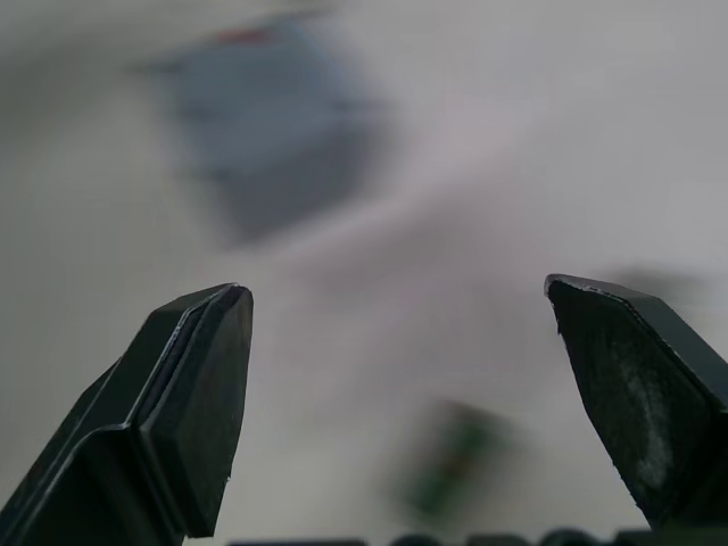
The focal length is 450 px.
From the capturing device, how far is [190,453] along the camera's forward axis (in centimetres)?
6.4

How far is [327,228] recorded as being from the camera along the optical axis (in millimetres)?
190

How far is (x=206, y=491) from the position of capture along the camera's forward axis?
6.8 centimetres

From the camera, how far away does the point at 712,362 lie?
2.48 inches

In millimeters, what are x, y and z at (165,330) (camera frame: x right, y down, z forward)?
(-31, 10, 69)

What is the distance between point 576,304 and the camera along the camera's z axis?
0.09m

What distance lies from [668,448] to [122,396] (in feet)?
0.26

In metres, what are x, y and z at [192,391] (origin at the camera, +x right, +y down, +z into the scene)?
(-0.025, 0.018, 0.065)

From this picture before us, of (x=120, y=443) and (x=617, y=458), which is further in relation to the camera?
(x=617, y=458)

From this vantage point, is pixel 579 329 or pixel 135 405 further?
pixel 579 329

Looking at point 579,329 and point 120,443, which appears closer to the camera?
point 120,443

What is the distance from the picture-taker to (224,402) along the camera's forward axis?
0.253 ft

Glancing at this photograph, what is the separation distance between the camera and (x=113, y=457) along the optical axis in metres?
0.06

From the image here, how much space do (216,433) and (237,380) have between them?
12 millimetres

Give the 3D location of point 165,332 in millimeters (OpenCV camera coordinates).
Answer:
(-31, 10, 68)

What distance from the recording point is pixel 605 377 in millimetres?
81

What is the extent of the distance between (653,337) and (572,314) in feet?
0.08

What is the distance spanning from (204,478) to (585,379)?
7.3 cm

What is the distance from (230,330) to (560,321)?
0.228 ft

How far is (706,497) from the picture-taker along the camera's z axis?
0.06 meters
